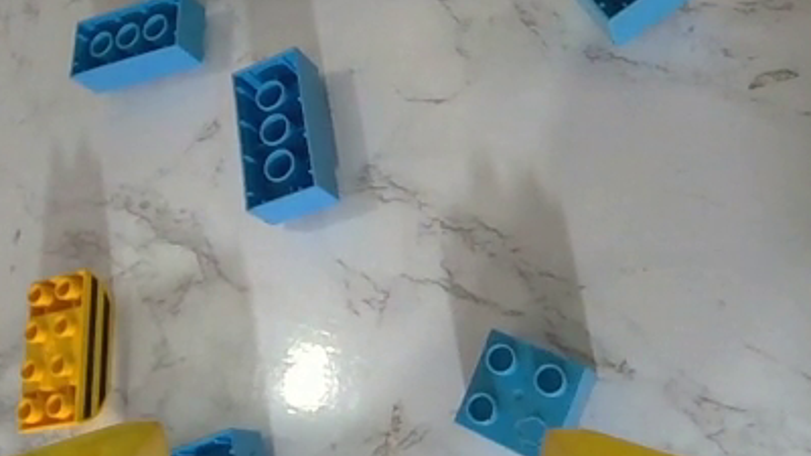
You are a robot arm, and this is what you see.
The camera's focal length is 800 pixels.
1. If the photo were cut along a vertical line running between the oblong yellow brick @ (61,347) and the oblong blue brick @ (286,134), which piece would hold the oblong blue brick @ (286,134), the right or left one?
right
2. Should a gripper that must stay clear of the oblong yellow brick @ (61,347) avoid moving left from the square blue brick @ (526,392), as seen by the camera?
yes
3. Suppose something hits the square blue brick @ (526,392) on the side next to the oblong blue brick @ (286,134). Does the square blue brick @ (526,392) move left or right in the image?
right
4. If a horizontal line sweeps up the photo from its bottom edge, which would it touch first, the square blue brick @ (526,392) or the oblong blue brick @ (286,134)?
the square blue brick
